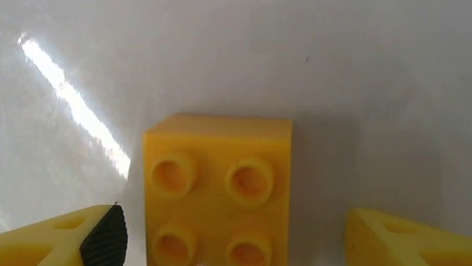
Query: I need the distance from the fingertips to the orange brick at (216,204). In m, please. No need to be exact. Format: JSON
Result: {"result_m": 0.02}
